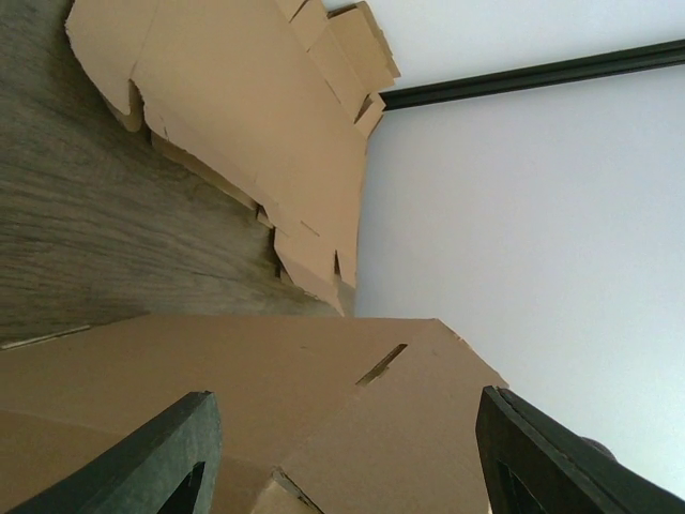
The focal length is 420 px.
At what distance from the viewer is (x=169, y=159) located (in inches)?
15.95

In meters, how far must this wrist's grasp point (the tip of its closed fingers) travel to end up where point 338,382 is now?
0.08

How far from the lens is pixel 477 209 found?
0.80 m

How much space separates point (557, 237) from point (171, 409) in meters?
0.77

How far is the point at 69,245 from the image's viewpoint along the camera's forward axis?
317 mm

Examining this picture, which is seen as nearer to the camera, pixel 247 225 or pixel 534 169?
pixel 247 225

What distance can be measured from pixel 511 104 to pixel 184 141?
0.66 metres

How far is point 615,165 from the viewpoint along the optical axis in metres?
0.71

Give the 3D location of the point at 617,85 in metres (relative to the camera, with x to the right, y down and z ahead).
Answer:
(0.475, -0.309, 0.729)

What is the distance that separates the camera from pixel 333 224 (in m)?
0.72

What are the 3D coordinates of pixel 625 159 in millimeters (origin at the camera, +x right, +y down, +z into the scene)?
(473, -172, 704)

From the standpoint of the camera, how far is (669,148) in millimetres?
679

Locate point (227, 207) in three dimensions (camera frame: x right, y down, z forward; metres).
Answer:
(-0.137, -0.061, 0.481)

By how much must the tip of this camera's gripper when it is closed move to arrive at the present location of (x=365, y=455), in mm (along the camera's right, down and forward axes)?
(5, 29, 41)

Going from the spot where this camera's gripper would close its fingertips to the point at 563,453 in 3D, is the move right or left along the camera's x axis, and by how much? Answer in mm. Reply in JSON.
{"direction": "right", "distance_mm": 32}

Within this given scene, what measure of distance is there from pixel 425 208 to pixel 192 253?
20.57 inches

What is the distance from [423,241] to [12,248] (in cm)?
66.4

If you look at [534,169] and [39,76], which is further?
[534,169]

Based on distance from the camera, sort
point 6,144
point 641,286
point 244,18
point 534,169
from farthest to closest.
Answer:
point 534,169 > point 641,286 > point 244,18 > point 6,144

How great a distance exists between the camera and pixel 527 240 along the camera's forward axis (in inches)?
29.46

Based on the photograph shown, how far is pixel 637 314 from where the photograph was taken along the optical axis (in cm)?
65.6

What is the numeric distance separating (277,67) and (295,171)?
0.462 ft

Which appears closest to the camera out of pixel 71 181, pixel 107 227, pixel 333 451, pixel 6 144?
pixel 333 451

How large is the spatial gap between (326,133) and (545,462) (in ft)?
2.24

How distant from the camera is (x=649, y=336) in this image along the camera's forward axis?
0.64m

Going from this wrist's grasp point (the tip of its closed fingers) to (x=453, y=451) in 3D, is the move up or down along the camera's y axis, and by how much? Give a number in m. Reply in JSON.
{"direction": "down", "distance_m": 0.039}

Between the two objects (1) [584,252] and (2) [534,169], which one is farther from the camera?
(2) [534,169]
